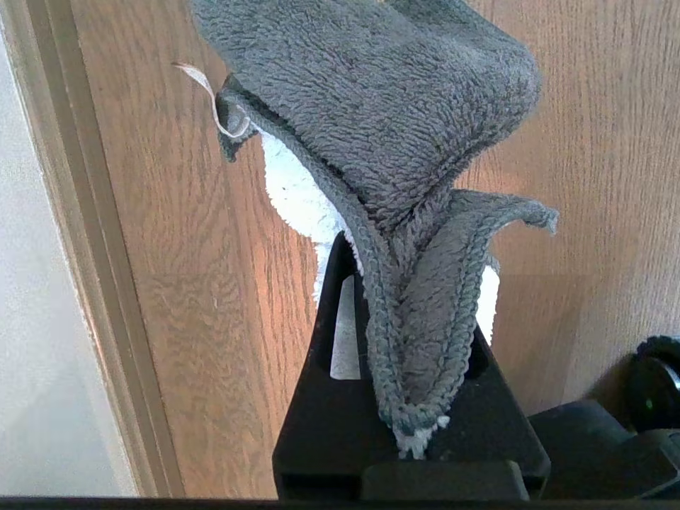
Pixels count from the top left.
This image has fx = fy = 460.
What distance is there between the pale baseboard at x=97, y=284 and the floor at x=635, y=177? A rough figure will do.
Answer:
roughly 21 inches
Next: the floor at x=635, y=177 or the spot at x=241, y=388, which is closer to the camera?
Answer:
the floor at x=635, y=177
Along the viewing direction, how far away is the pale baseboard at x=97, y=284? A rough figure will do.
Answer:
roughly 18 inches
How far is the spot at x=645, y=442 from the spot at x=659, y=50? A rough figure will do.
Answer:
roughly 13 inches
